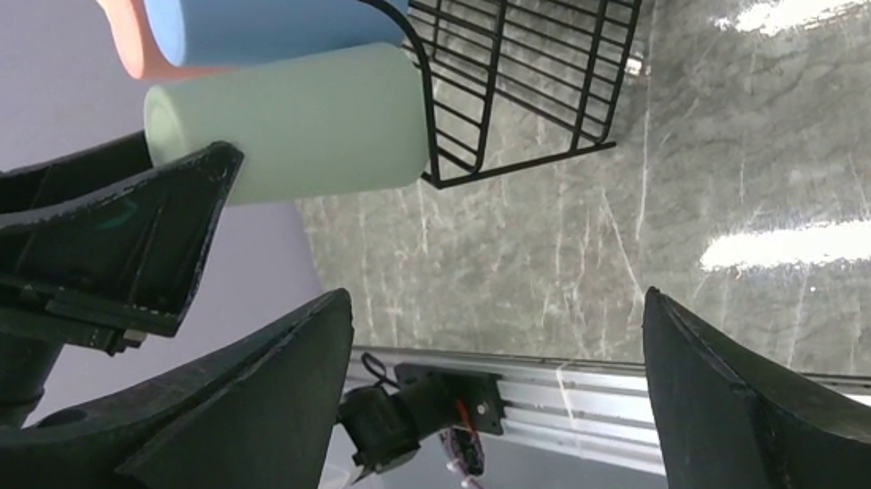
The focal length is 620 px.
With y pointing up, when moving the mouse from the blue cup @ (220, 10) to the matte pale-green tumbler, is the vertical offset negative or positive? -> Negative.
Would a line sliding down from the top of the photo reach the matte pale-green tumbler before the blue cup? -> No.
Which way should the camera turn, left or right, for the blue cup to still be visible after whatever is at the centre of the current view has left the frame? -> Left.
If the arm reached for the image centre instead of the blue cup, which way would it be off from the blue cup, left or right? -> Right.
